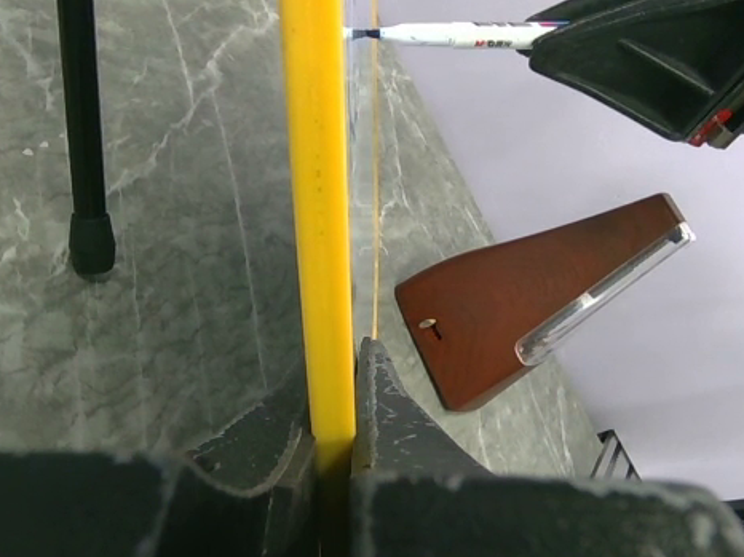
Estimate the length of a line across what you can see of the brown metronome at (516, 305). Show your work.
Real span ≈ 20.1 cm
Endpoints: (420, 354), (686, 221)
Span in pixels = √((686 - 420)² + (354 - 221)²) = 297 px
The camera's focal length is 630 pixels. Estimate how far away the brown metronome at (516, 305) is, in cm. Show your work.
Distance from the camera = focal length · real span / span in pixels = 630 · 20.1 / 297 = 42.6 cm
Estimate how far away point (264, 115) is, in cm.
45.2
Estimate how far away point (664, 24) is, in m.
0.237
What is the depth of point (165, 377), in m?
0.283
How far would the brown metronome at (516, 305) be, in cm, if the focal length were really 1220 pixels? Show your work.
Distance from the camera = focal length · real span / span in pixels = 1220 · 20.1 / 297 = 82.6 cm
